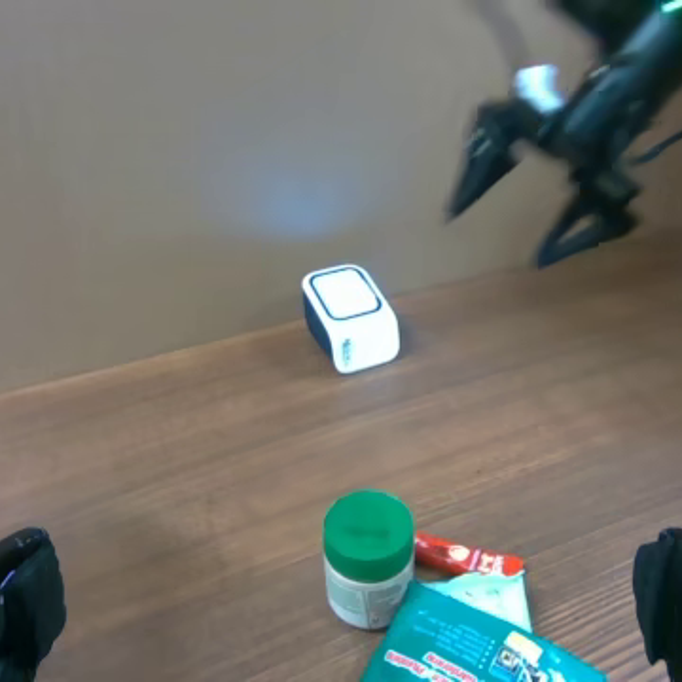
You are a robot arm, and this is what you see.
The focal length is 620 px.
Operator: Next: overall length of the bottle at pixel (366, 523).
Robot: I'd say 3.8 in.
